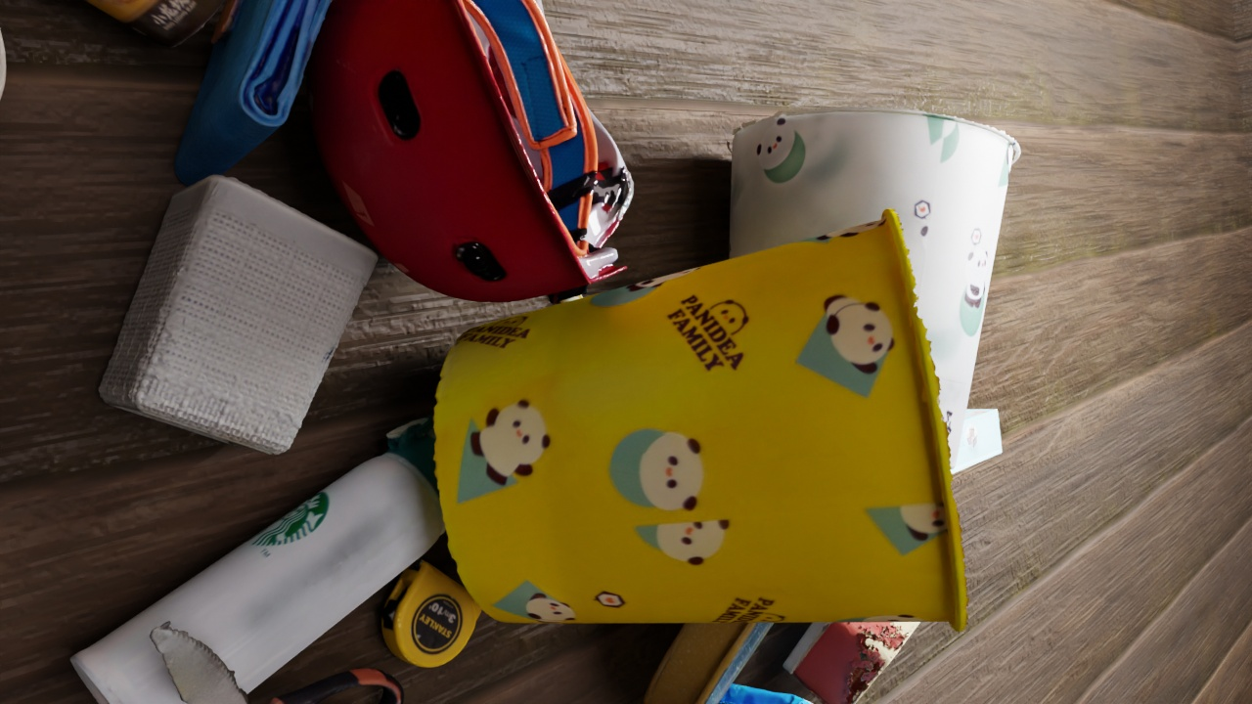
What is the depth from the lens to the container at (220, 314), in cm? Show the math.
Opposite edges: (284, 203), (180, 428)
Real span parallel to the image plane ≈ 12.7 cm
Apparent span = √((284 - 180)² + (428 - 203)²) = 248 px
Focal length ≈ 900 px
Distance = focal length · real span / apparent span = 900 · 12.7 / 248 = 46.1 cm
